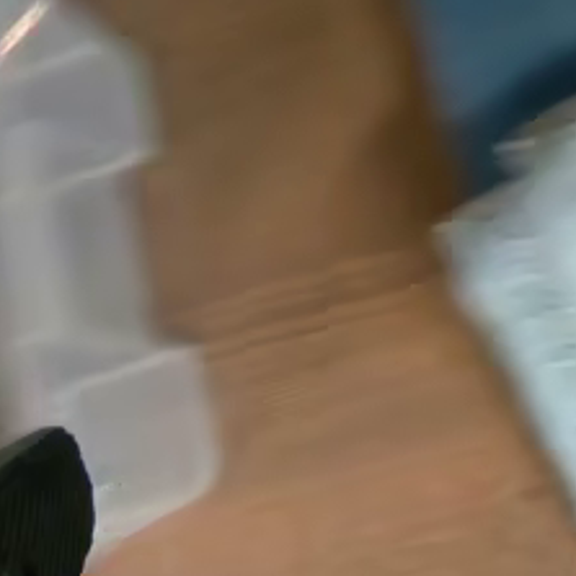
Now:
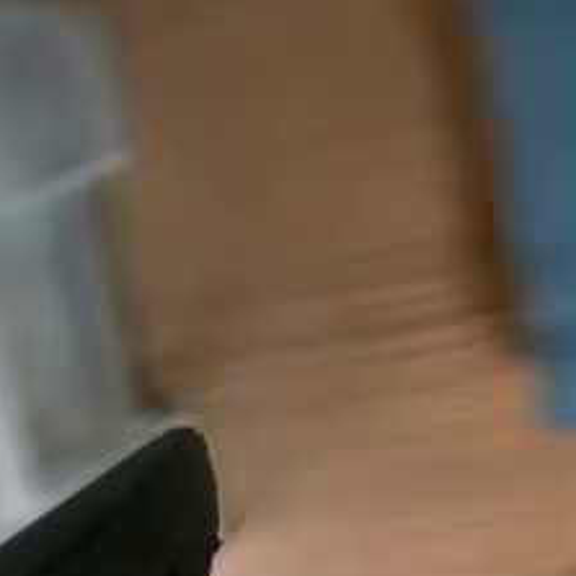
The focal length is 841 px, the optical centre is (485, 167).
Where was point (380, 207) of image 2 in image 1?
[334, 209]
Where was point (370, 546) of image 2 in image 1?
[338, 502]
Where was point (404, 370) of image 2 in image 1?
[358, 338]
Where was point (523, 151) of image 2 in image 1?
[436, 148]
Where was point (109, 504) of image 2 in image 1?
on the gripper
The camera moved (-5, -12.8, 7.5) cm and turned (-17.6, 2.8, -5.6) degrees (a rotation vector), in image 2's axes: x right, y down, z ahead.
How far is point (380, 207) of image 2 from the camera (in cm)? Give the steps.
Same point in image 1: (334, 209)
Lens distortion: small
Without the rotation = (334, 209) rotated by (17.6, -2.8, 5.6) degrees = (294, -73)
Shift in y = -73 - 207 = -280 px
Pixels from centre = -73 - 167 = -240 px
Depth = (focal length · move down - pixels from centre · move ahead) / shift = (841 · (-12.8) - (-240) · 7.5) / (-280) = (-10764.8 - (-1800)) / (-280) = -8964.8 / (-280) = 32.0 cm
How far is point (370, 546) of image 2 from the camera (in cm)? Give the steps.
Same point in image 1: (338, 502)
Lens distortion: small
Without the rotation = (338, 502) rotated by (17.6, -2.8, 5.6) degrees = (288, 213)
Shift in y = 213 - 546 = -333 px
Pixels from centre = 213 - 167 = 46 px
Depth = (focal length · move down - pixels from centre · move ahead) / shift = (841 · (-12.8) - 46 · 7.5) / (-333) = (-10764.8 - 345) / (-333) = -11109.8 / (-333) = 33.4 cm
